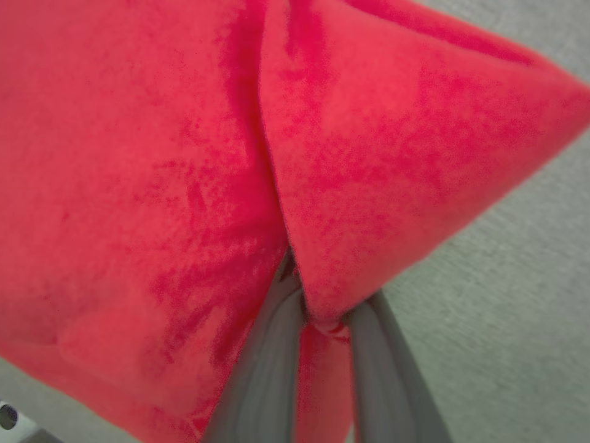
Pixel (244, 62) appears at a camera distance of 104 millimeters.
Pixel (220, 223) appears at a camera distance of 105 millimeters.
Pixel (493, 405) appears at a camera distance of 102 millimeters.
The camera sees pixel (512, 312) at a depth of 99 millimeters.
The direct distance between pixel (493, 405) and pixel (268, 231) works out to 102 millimeters.
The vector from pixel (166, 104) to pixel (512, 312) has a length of 142 millimeters.
